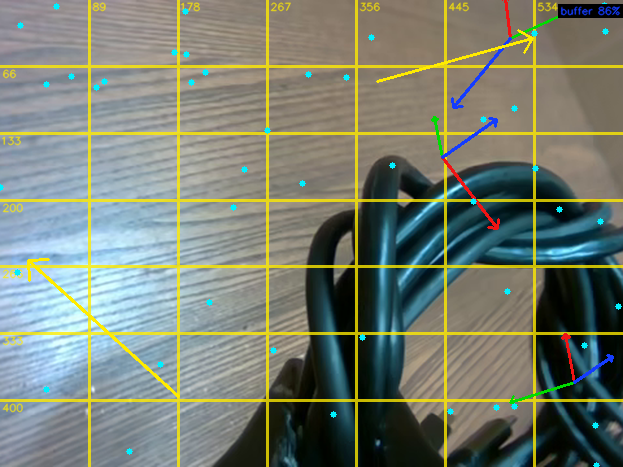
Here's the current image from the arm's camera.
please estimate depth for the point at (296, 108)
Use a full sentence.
The point at (296, 108) lies at roughly 36.8 centimetres from the camera.
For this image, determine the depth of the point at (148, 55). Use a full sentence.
From the lens, the point at (148, 55) is about 30.5 centimetres away.
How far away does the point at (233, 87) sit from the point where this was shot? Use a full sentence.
From where the picture was taken, the point at (233, 87) is about 33.7 centimetres away.
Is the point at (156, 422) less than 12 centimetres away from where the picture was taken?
No
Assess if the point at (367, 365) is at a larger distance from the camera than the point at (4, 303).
No
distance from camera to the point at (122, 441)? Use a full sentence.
The picture puts the point at (122, 441) at a depth of 22.9 centimetres.
